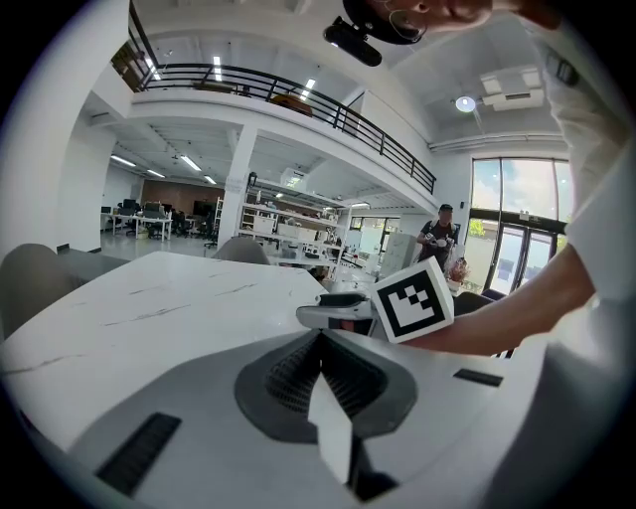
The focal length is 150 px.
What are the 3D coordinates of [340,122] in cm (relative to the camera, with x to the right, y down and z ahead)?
(46.0, -279.6, 255.3)

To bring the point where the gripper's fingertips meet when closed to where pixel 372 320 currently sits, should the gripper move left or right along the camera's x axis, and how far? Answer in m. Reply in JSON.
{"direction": "right", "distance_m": 0.053}

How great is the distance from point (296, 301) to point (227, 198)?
2202 mm

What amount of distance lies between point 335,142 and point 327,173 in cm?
137.5

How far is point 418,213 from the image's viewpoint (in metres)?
4.438

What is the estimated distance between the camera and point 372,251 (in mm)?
6145

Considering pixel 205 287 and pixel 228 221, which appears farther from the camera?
pixel 228 221

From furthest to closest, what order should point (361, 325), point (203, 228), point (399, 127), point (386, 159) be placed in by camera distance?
point (203, 228) → point (399, 127) → point (386, 159) → point (361, 325)

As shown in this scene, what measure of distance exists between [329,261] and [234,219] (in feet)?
6.688

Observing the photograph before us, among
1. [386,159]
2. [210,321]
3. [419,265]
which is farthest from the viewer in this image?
[386,159]

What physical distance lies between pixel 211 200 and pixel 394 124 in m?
7.134

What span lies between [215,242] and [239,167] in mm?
4331

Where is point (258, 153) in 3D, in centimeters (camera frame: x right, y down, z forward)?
(-146.9, -249.6, 314.4)

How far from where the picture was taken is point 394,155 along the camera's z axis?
3.107 meters

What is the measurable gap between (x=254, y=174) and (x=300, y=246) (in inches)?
58.59

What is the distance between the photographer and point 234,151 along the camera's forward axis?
9.171ft

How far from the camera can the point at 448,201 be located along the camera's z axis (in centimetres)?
361.8

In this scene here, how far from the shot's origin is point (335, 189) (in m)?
4.797

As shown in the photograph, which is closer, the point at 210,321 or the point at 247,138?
the point at 210,321

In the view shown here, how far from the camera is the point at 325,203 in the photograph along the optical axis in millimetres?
2913

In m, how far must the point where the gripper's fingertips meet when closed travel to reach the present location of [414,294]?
0.085

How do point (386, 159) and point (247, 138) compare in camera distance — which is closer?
point (247, 138)

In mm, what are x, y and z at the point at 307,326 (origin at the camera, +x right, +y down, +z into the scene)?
(-16, 102, 201)

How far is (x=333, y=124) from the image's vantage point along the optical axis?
7.806 feet

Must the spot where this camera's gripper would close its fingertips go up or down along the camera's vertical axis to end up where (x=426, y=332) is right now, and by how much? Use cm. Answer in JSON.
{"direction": "down", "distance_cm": 1.9}

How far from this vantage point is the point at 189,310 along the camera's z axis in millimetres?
249

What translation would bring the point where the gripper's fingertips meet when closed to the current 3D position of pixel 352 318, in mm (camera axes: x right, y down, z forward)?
(32, 22, 56)
